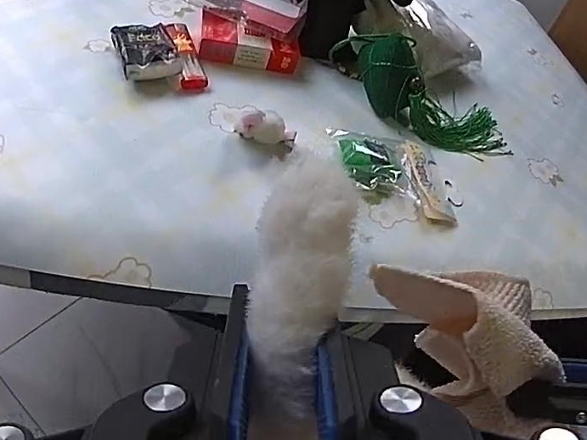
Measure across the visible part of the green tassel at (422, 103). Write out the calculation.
Actual size ≈ 15.9 cm
Edge pixels: (349, 37), (476, 152)
Size in the image = √((476 − 349)² + (152 − 37)²) = 171 px
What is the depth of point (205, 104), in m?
0.405
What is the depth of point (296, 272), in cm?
10.3
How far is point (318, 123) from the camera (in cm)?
42.6
